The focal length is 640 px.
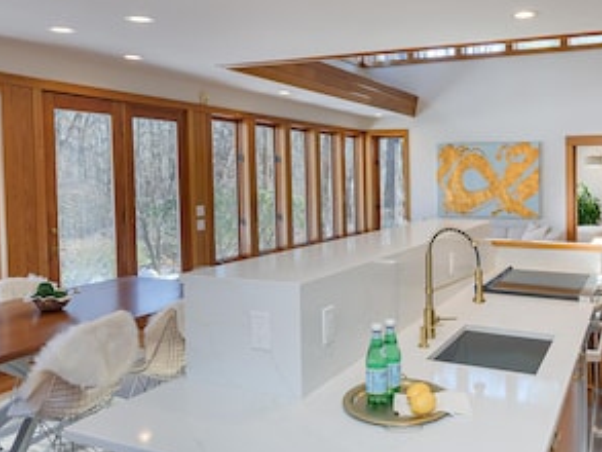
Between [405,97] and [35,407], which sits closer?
[35,407]

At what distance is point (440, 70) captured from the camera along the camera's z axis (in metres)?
9.22

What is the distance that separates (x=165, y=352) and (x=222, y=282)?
69.1 inches

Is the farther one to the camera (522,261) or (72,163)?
(72,163)

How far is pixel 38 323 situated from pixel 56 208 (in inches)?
70.2

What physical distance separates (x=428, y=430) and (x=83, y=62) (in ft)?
14.6

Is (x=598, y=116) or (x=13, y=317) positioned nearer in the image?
(x=13, y=317)

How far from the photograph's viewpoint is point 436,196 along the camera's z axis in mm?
9404

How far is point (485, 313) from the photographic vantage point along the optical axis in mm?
2615

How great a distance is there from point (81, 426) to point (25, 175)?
11.4ft

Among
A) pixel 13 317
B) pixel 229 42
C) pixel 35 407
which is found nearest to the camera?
pixel 35 407

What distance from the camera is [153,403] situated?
175cm

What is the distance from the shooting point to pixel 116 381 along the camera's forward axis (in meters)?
2.98

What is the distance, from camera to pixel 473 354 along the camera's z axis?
2303 millimetres

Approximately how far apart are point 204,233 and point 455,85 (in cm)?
479

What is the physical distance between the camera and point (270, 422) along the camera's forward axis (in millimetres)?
1573

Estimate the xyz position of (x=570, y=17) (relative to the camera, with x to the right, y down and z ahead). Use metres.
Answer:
(1.57, -1.21, 3.63)

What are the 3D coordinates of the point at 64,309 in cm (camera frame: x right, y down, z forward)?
(-129, 47, 369)

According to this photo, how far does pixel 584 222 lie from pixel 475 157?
2306mm

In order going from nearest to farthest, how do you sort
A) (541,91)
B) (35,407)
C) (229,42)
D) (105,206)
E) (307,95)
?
1. (35,407)
2. (229,42)
3. (105,206)
4. (307,95)
5. (541,91)

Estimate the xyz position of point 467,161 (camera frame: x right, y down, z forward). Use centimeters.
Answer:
(242, -92, 906)

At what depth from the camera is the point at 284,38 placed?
4.28 meters

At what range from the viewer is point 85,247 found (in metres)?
5.28
